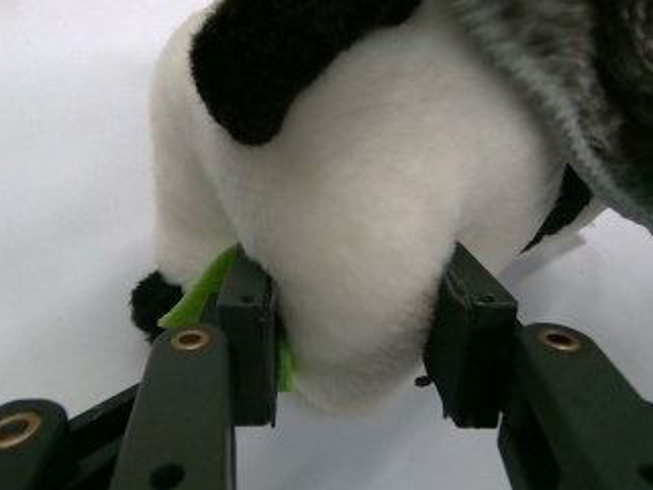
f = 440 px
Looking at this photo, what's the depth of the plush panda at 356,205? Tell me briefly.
Roughly 7.7 cm.
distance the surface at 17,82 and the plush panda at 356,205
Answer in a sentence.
I get 20.6 cm.
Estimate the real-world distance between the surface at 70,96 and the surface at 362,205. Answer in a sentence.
That's roughly 19.5 cm.
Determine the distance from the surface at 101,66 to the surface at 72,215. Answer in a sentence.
I get 9.9 cm.
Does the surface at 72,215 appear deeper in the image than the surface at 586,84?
Yep.
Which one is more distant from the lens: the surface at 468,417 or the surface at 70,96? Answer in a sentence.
That would be the surface at 70,96.
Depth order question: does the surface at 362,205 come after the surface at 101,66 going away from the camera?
Nope.
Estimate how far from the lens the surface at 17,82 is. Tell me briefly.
Looks like 20.0 cm.
